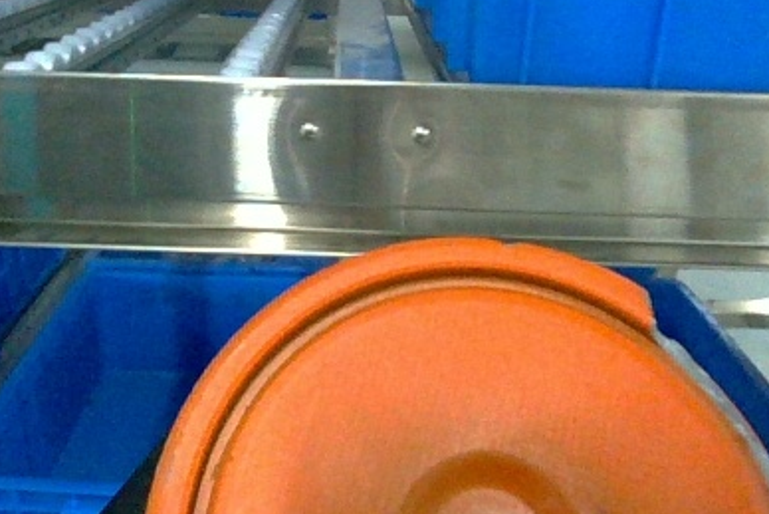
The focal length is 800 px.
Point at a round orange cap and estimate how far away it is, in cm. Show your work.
Pixel: (484, 483)
Edge pixels: (163, 455), (756, 455)
Size in the image = 756 - 163 = 593 px
Physical size ~ 5.1 cm
Depth = focal length * physical size / size in the image = 800 * 5.1 / 593 = 6.9 cm
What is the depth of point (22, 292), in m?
1.238
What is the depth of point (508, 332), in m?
0.067
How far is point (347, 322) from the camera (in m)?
0.068
